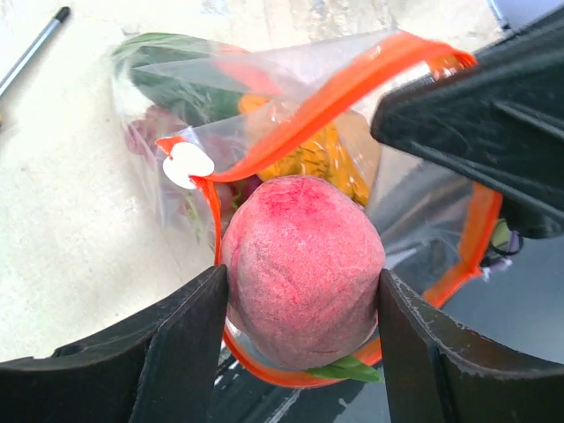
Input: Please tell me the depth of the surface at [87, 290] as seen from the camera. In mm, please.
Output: 303 millimetres
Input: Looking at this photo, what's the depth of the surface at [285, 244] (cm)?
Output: 12.8 centimetres
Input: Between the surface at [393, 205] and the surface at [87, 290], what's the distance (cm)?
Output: 24.7 centimetres
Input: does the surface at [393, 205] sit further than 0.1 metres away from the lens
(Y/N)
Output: Y
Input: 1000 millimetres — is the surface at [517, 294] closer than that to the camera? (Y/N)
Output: Y
